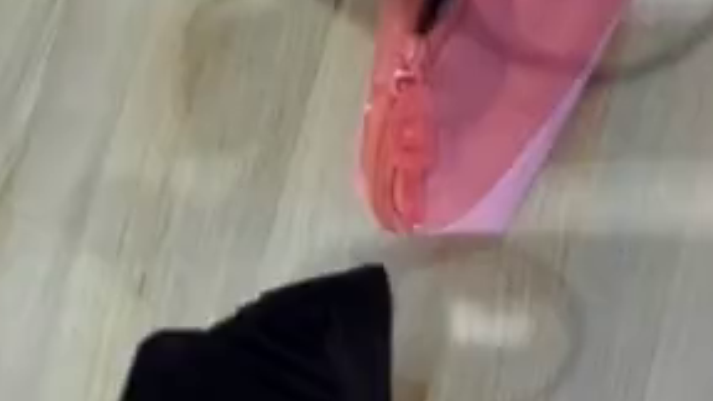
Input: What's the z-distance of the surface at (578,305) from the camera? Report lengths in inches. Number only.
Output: 15.7
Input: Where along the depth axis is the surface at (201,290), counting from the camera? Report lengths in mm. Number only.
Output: 432
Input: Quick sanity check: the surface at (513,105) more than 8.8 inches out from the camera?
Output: Yes.
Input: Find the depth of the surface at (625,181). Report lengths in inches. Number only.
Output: 15.9
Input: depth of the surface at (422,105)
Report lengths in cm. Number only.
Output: 33.1
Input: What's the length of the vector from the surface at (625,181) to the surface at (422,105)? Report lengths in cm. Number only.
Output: 12.4
